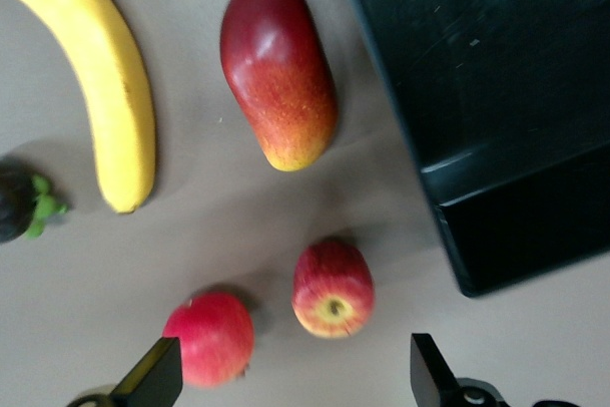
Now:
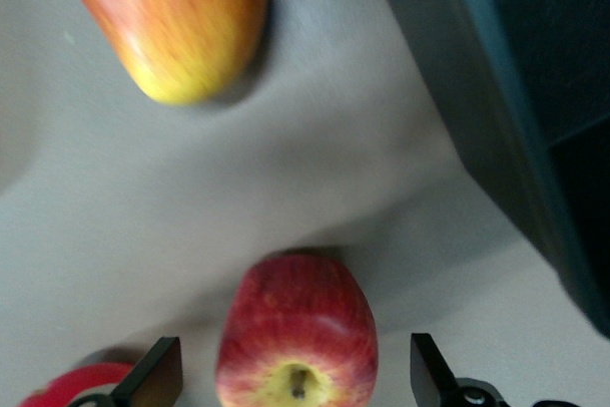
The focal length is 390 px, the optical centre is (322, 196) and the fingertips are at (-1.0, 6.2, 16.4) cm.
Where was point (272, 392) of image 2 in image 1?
[323, 311]
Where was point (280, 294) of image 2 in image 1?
[330, 265]
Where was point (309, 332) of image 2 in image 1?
[344, 285]
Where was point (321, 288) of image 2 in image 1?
[349, 263]
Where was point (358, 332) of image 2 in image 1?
[366, 285]
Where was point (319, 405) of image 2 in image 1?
[343, 317]
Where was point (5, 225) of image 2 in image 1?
[168, 213]
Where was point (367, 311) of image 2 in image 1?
[369, 274]
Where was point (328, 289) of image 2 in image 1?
[352, 263]
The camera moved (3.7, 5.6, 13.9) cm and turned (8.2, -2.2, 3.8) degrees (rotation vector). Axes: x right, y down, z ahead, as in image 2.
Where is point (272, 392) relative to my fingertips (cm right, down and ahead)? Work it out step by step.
Same point in image 1: (323, 311)
Lens distortion: small
With the camera's turn undone = (323, 311) rotated by (-8.2, 2.2, -3.8) degrees = (348, 374)
Disparity in x = 348 - 272 = 76 px
Pixels from centre = 348 - 322 = 26 px
Depth = (focal length × move right - pixels from centre × move ahead) / disparity = (390 × 3.7 - 26 × 13.9) / 76 = (1443 - 361.4) / 76 = 1081.6 / 76 = 14.2 cm
Right of the camera = (x - centre x) × depth / focal length = (272 - 322) × 14.2 / 390 = -1.8 cm
Down from the camera = (y - centre y) × depth / focal length = (392 - 196) × 14.2 / 390 = 7.1 cm
From the fingertips = (right, down, depth) - fingertips = (-1.8, 7.1, 14.2) - (-1.0, 6.2, 16.4) = (-0.8, 0.9, -2.2) cm
Would the fingertips close on that exact spot? yes
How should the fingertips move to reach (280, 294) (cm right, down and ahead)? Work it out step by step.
Same point in image 1: (330, 265)
Lens distortion: small
With the camera's turn undone = (330, 265) rotated by (-8.2, 2.2, -3.8) degrees = (352, 323)
Disparity in x = 352 - 280 = 72 px
Pixels from centre = 352 - 322 = 30 px
Depth = (focal length × move right - pixels from centre × move ahead) / disparity = (390 × 3.7 - 30 × 13.9) / 72 = (1443 - 417) / 72 = 1026 / 72 = 14.2 cm
Right of the camera = (x - centre x) × depth / focal length = (280 - 322) × 14.2 / 390 = -1.5 cm
Down from the camera = (y - centre y) × depth / focal length = (294 - 196) × 14.2 / 390 = 3.6 cm
From the fingertips = (right, down, depth) - fingertips = (-1.5, 3.6, 14.2) - (-1.0, 6.2, 16.4) = (-0.5, -2.6, -2.2) cm
Would the fingertips close on that exact spot? no
